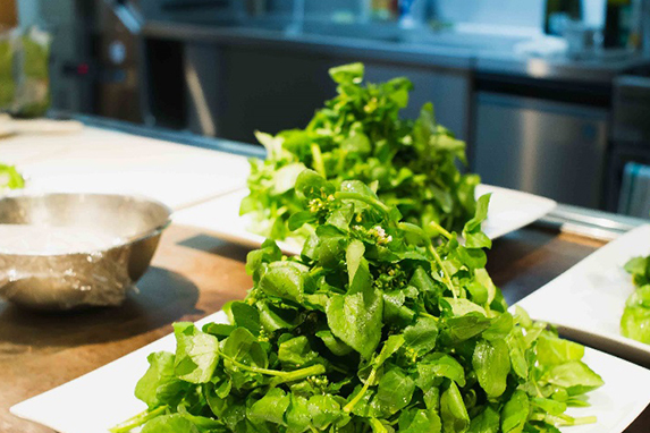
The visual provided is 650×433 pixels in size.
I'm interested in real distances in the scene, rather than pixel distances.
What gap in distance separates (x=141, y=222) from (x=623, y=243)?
65 centimetres

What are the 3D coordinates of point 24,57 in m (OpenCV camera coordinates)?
(-0.70, -0.37, 2.17)

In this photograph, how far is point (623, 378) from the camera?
832mm

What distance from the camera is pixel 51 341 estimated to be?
3.38ft

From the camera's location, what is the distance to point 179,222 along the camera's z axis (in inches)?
52.1

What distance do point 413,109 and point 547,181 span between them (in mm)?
597

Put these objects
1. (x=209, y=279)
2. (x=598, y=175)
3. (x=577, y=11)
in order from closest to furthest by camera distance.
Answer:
(x=209, y=279), (x=598, y=175), (x=577, y=11)

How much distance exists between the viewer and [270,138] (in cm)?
128

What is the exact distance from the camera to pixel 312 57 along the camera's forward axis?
3.65 m

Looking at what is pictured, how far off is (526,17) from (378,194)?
9.39 ft

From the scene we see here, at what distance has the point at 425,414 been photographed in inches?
25.4

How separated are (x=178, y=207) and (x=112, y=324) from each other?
1.30 ft

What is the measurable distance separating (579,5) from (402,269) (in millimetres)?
3157

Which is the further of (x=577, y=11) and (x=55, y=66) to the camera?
(x=55, y=66)

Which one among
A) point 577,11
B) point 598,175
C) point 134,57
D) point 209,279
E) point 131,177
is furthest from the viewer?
point 134,57

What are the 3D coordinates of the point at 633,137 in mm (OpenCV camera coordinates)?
(977, -249, 2845)

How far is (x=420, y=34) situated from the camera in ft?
13.2

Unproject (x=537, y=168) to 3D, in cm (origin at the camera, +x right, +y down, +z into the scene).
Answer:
(73, -17, 310)

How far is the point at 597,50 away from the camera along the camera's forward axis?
3330mm

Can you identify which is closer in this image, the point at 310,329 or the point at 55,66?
the point at 310,329

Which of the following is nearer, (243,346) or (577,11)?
(243,346)

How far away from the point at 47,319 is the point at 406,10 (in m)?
3.30

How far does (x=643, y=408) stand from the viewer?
0.80 meters
